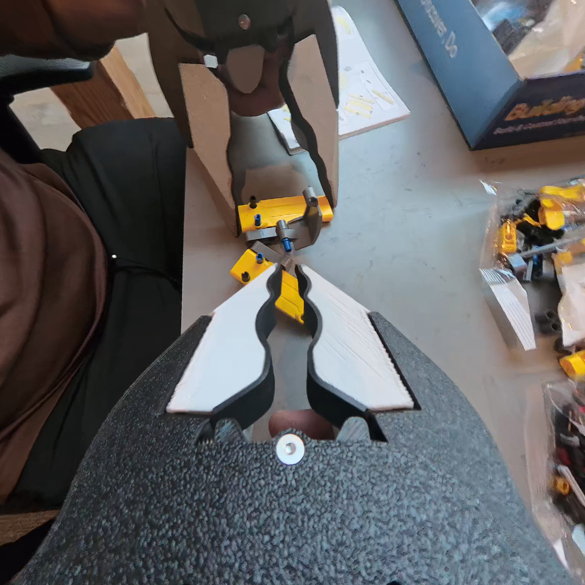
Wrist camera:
Question: Verify: the point at (457, 444) has smaller depth from the camera than the point at (464, 281).
Answer: Yep.

Question: Which of the point at (327, 26) or the point at (445, 405) is the shorter distance from the camera?
Answer: The point at (445, 405), I think.

Question: need distance the point at (445, 405) to the point at (151, 18)
Answer: The distance is about 8.3 inches.

Question: Need to know if the point at (151, 18) is further from the camera than the point at (145, 470).
Answer: Yep.

